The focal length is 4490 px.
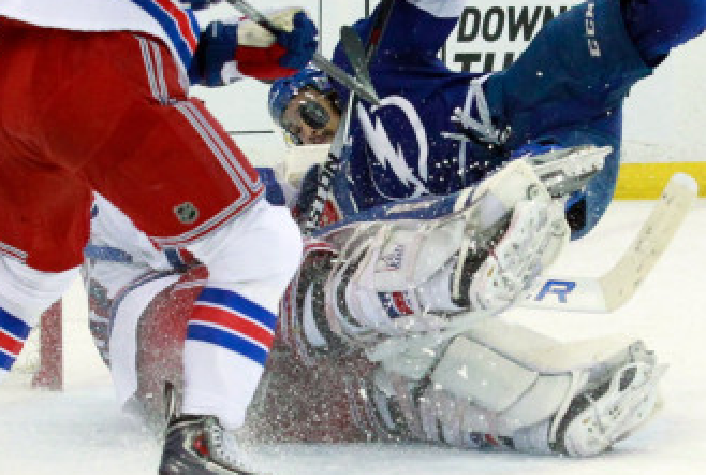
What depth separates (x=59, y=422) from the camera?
7.17 m

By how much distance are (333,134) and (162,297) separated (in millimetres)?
783

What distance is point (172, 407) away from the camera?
6.07 metres

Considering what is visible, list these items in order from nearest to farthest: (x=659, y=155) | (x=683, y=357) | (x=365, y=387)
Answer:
1. (x=365, y=387)
2. (x=683, y=357)
3. (x=659, y=155)

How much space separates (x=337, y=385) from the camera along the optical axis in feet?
22.1

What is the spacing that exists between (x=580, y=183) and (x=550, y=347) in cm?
48

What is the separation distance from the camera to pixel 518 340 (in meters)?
6.67

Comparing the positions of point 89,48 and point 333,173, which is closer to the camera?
point 89,48

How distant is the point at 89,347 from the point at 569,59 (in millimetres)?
2020

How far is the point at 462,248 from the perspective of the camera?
5.99 meters

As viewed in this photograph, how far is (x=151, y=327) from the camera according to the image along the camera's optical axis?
263 inches

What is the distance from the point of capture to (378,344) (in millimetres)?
6433

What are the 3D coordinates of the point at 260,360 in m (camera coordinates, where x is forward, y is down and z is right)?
(5.79, 0.16, -0.12)

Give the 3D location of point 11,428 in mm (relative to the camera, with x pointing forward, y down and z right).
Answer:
(7045, 300, -536)

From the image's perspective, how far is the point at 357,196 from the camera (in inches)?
288

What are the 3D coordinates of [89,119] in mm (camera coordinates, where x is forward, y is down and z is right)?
(5640, -149, -332)

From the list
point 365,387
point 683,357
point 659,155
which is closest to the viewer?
point 365,387

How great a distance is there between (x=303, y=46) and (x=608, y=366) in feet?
2.87

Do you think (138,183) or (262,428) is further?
(262,428)

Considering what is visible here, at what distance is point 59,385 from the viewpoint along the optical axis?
307 inches

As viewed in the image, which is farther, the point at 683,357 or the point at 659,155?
the point at 659,155

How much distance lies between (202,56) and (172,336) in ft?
1.97

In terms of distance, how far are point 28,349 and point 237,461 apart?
2.28m
